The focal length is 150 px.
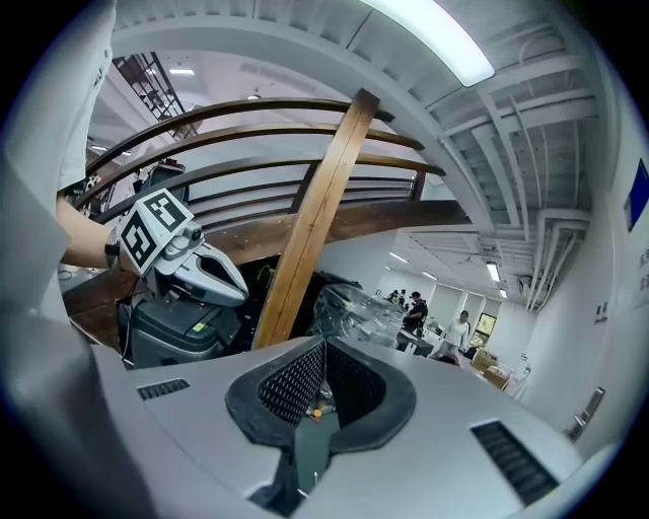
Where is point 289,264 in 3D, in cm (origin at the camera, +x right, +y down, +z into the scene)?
(-15.9, 1.1, 65.3)

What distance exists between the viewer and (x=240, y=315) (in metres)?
1.155

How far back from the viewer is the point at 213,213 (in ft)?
5.557

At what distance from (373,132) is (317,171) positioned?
20.96 inches

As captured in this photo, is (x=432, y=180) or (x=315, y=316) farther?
(x=432, y=180)

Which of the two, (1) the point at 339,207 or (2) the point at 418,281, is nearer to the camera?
(1) the point at 339,207

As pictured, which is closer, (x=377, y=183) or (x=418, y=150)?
(x=418, y=150)

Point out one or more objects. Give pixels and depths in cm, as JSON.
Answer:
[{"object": "wooden post", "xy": [317, 219], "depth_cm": 67.0}, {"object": "plastic-wrapped load", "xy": [357, 306], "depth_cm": 100.8}]

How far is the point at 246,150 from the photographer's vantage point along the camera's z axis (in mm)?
1542

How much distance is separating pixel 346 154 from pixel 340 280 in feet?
5.333

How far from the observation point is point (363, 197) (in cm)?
244.0

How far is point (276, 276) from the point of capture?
64.3 centimetres

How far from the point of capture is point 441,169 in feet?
3.486

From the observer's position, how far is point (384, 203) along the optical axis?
3.189ft

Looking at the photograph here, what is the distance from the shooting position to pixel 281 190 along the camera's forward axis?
1.961m

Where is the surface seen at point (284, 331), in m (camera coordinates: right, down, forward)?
(-0.200, 0.338, 0.685)

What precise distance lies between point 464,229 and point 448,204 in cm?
91.8

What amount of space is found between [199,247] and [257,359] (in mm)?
223
